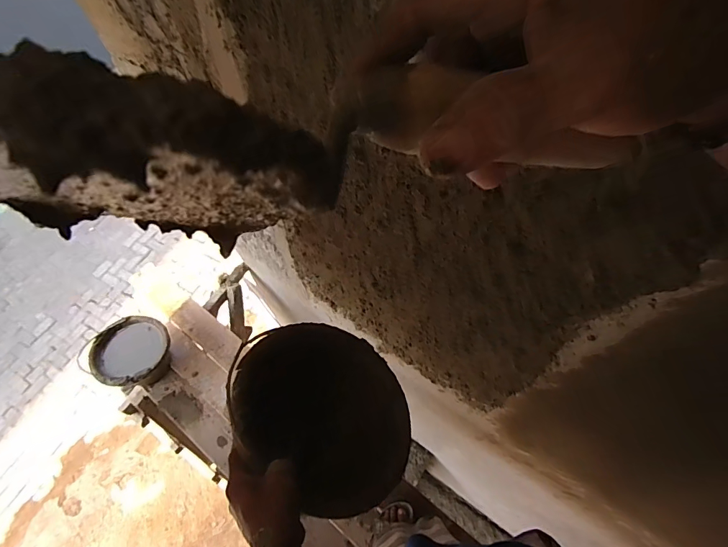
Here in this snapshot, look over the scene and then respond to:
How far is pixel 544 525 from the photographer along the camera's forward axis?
6.369 feet

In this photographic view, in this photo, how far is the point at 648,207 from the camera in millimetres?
456

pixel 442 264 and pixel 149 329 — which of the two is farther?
pixel 149 329

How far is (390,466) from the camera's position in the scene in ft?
1.764

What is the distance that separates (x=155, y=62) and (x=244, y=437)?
913 mm

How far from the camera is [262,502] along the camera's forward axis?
15.84 inches

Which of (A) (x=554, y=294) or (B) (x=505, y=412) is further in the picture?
(B) (x=505, y=412)

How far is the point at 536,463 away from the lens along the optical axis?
137.3 centimetres

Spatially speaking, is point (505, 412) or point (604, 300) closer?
point (604, 300)

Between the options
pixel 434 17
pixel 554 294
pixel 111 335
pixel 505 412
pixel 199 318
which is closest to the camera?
pixel 434 17

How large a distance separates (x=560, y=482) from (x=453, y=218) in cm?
117.4

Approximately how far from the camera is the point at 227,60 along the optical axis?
2.520 feet

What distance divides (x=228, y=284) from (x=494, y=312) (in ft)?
4.122

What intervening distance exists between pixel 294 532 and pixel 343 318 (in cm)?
116.5

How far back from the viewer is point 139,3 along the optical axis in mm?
833

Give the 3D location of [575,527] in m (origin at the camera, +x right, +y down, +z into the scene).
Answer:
(0.888, 1.067, 1.719)

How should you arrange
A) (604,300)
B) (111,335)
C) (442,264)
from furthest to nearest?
(111,335), (442,264), (604,300)

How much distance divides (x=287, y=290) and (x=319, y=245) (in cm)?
62.2

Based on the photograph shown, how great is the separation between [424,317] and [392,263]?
0.201 metres

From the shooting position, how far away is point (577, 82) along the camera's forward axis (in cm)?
11.7

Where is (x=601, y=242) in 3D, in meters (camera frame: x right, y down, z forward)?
(0.317, -0.042, 0.546)

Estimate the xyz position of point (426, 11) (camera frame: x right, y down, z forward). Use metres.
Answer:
(0.020, -0.083, 0.130)

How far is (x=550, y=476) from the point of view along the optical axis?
1392 mm
